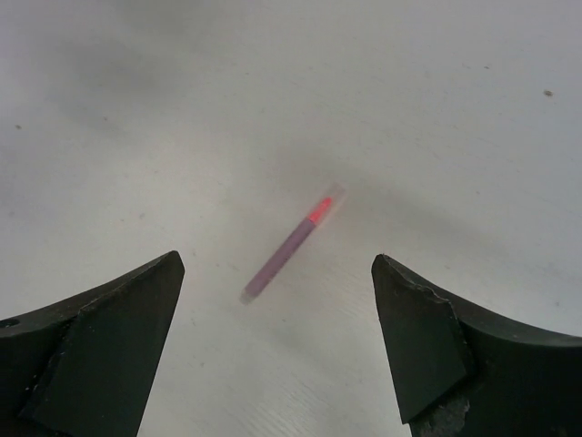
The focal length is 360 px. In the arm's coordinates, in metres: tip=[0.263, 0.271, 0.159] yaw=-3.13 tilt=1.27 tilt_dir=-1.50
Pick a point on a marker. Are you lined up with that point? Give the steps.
Marker: at (336, 193)
Going straight down, the gripper lands at: (313, 311)
Error right in the image ≈ 0.022 m
Error up in the image ≈ 0.099 m
Image right, in the arm's axes = (cos(yaw), sin(yaw)) = (cos(-3.13), sin(-3.13)) = (-1.000, -0.012)
Image up, in the arm's axes = (-sin(yaw), cos(yaw)) = (0.012, -1.000)
Move = error right · image right + error up · image up = 0.022 · (-1.000, -0.012) + 0.099 · (0.012, -1.000) = (-0.021, -0.099) m
Target = tip + move = (0.263, 0.271) + (-0.021, -0.099) = (0.242, 0.172) m
Length of the move = √((-0.021)² + (-0.099)²) = 0.101 m
Lined up (within 0.02 m)? 0.101 ≥ 0.02, so no
